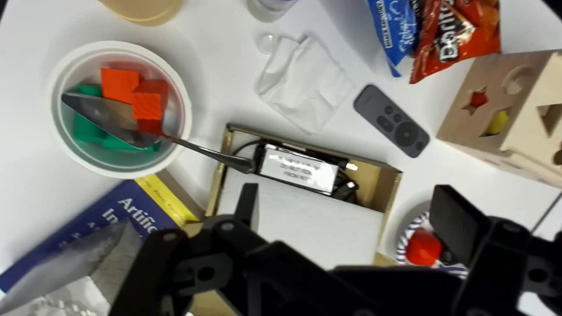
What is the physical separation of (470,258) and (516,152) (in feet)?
1.111

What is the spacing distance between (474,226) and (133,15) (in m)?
0.366

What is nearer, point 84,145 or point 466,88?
point 84,145

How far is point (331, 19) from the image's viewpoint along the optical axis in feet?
1.442

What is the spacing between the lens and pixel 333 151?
46.8 centimetres

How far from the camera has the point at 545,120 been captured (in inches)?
16.11

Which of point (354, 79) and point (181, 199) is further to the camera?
point (354, 79)

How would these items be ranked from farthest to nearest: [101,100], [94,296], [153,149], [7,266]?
[7,266] > [153,149] > [101,100] > [94,296]

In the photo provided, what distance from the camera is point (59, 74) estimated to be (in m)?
0.348

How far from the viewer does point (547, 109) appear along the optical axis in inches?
16.04

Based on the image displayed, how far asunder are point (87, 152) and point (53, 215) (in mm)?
124

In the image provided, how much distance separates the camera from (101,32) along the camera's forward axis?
0.395 metres

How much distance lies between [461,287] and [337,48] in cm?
41.9

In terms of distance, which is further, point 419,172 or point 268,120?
point 419,172

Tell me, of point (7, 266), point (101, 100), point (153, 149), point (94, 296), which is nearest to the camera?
point (94, 296)

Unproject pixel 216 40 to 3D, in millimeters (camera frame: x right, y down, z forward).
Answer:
(-87, -156, 421)

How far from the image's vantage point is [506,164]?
0.437 metres

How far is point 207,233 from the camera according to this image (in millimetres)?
116

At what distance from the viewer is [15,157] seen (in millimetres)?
409

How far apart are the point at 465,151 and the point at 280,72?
320 millimetres

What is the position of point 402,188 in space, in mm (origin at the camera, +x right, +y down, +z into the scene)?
(194, 46, 522)

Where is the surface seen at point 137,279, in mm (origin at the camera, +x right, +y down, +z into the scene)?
(-40, 33, 88)

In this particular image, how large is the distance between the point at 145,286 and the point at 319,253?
15.08 inches
